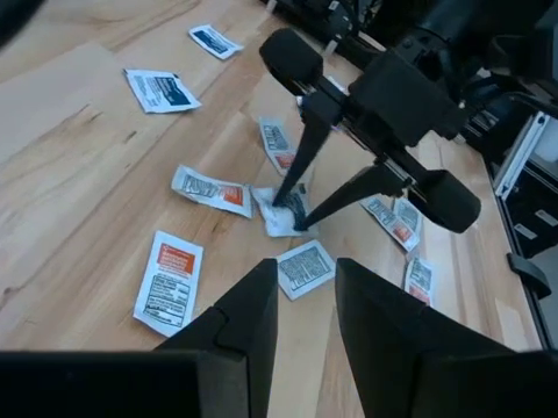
Is the orange-printed packet at pixel (167, 295) positioned to the left or right of the gripper in this frame?

left

Depth of the orange-printed packet at pixel (167, 295) from the viewer? In cm, please.

~20.7 centimeters

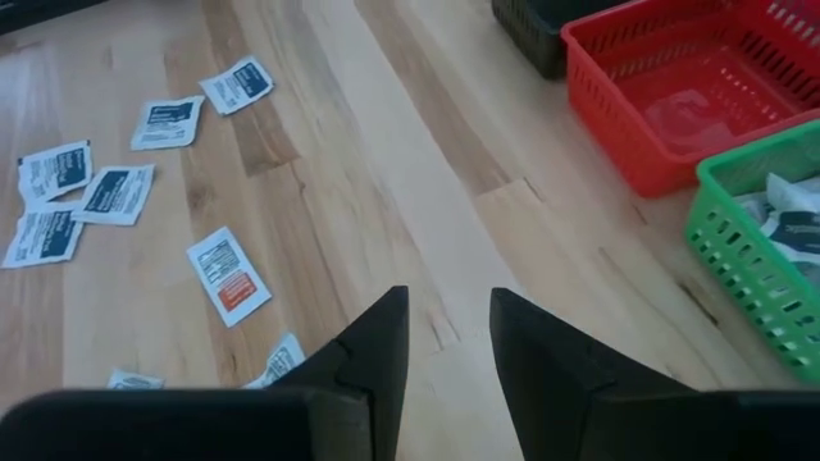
Is the crinkled white printed packet at pixel (46, 237) positioned to the left or right of the gripper in this frame?

left

Depth of the crinkled white printed packet at pixel (46, 237) from the viewer? In cm, please.

~28.6 centimeters

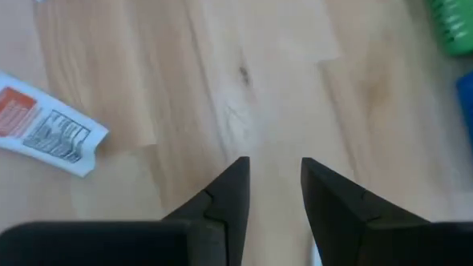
Is the crinkled white printed packet at pixel (43, 130) positioned to the left or right of the gripper in this frame?

left

Depth of the crinkled white printed packet at pixel (43, 130) from the viewer? In cm, please.

~12.2 centimeters

